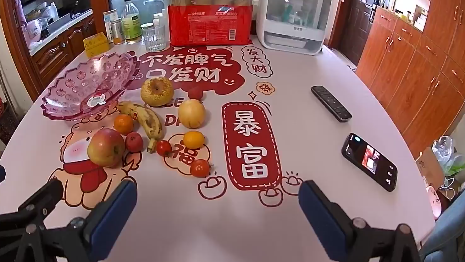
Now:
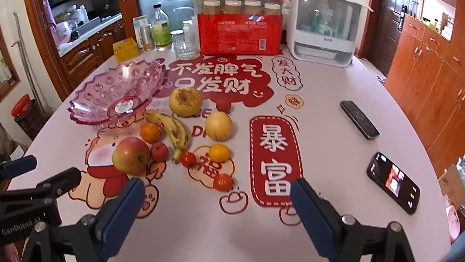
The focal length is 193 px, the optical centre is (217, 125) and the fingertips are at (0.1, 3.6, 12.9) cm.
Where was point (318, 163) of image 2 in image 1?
[292, 145]
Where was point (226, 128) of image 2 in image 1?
[200, 115]
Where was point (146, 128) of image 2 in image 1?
[120, 120]
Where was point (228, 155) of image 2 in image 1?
[202, 141]
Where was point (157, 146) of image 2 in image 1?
[131, 137]
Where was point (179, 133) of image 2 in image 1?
[153, 123]
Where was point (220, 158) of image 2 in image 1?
[195, 144]
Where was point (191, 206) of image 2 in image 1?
[170, 194]
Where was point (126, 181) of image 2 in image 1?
[103, 175]
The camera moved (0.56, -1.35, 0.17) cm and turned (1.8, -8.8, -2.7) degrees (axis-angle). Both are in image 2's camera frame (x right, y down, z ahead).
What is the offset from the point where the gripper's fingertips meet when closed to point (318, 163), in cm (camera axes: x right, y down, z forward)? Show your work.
Match in image 1: (292, 145)
Lens distortion: too large to triangulate
Estimated depth ≈ 31.6 cm
Right of the camera ≈ 18.4 cm
Down from the camera ≈ 6.9 cm
From the fingertips = (right, down, depth) − fingertips = (18.4, 6.9, 31.6) − (0.1, 3.6, 12.9) = (18.3, 3.3, 18.7) cm
Would the fingertips close on that exact spot? no
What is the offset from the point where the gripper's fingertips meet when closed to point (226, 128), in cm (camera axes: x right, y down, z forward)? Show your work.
Match in image 1: (200, 115)
Lens distortion: small
Without the rotation = (200, 115) rotated by (-1.8, 8.8, 2.7) degrees = (230, 121)
Disparity in y = 121 − 128 = -7 px, too small to triangulate
Estimated depth ≈ 34.3 cm
Right of the camera = (x − centre x) × depth ÷ focal length = (226 − 217) × 34.3 ÷ 193 = 1.6 cm
Down from the camera = (y − centre y) × depth ÷ focal length = (128 − 125) × 34.3 ÷ 193 = 0.5 cm
From the fingertips = (right, down, depth) − fingertips = (1.6, 0.5, 34.3) − (0.1, 3.6, 12.9) = (1.5, -3.1, 21.4) cm
Would the fingertips close on that exact spot? no
